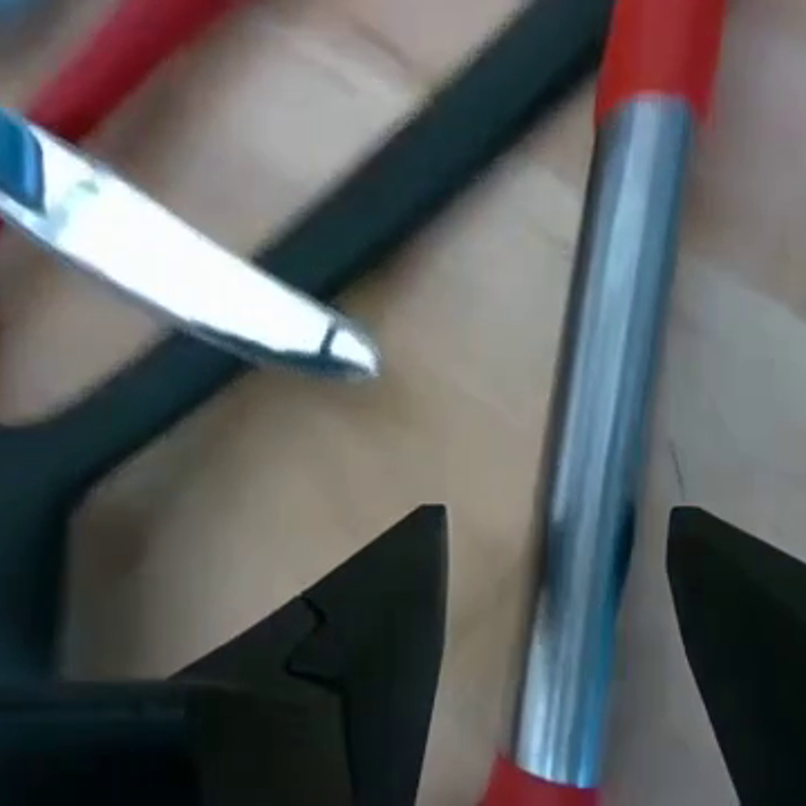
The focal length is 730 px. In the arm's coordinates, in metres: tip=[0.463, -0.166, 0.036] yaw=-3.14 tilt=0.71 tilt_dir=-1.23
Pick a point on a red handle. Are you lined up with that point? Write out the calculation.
Red handle: at (659, 57)
Where the gripper would land if lowered vertically: (564, 538)
Offset right in the picture ≈ 0.020 m
Offset up in the picture ≈ 0.076 m
Picture right, in the arm's axes = (cos(yaw), sin(yaw)) = (cos(-3.14), sin(-3.14)) = (-1.000, -0.002)
Picture up, in the arm's axes = (-sin(yaw), cos(yaw)) = (0.002, -1.000)
Move = offset right × picture right + offset up × picture up = 0.020 × (-1.000, -0.002) + 0.076 × (0.002, -1.000) = (-0.020, -0.076) m
New position = tip + move = (0.463, -0.166) + (-0.020, -0.076) = (0.443, -0.242) m
Distance to move = √((-0.020)² + (-0.076)²) = 0.079 m
Lined up (within 0.02 m)? 0.079 ≥ 0.02, so no
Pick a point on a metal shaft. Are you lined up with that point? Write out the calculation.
Metal shaft: at (589, 478)
Where the gripper would land if lowered vertically: (564, 538)
Offset right in the picture ≈ 0.004 m
Offset up in the picture ≈ 0.009 m
Picture right, in the arm's axes = (cos(yaw), sin(yaw)) = (cos(-3.14), sin(-3.14)) = (-1.000, -0.002)
Picture up, in the arm's axes = (-sin(yaw), cos(yaw)) = (0.002, -1.000)
Move = offset right × picture right + offset up × picture up = 0.004 × (-1.000, -0.002) + 0.009 × (0.002, -1.000) = (-0.004, -0.009) m
New position = tip + move = (0.463, -0.166) + (-0.004, -0.009) = (0.459, -0.175) m
Distance to move = √((-0.004)² + (-0.009)²) = 0.010 m
Lined up (within 0.02 m)? 0.010 < 0.02, so yes
